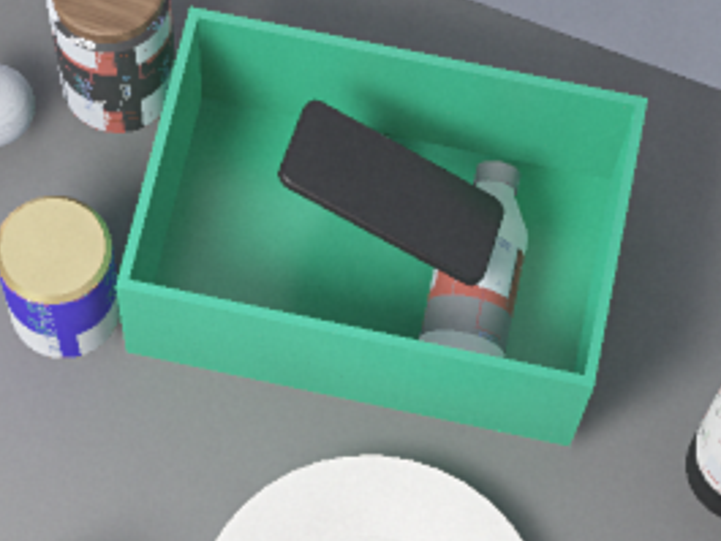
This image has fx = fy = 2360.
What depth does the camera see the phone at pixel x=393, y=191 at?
1.51 meters
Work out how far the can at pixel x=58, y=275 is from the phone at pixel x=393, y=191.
0.22 meters
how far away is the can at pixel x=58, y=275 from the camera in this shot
1.47 meters
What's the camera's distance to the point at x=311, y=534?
1.52 meters
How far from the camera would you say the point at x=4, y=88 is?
1.58 meters
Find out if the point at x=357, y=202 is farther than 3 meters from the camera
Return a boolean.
false
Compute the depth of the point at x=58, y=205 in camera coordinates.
1.49 meters
